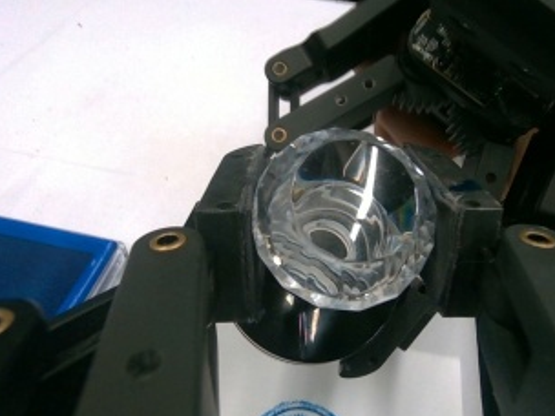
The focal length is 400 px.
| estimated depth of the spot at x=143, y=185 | 25 cm |
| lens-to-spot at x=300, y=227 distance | 9 cm |
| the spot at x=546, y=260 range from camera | 7 cm |
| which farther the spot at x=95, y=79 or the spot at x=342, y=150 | the spot at x=95, y=79 |
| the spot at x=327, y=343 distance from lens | 11 cm |
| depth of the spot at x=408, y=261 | 8 cm |
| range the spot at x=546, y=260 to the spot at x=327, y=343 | 6 cm |
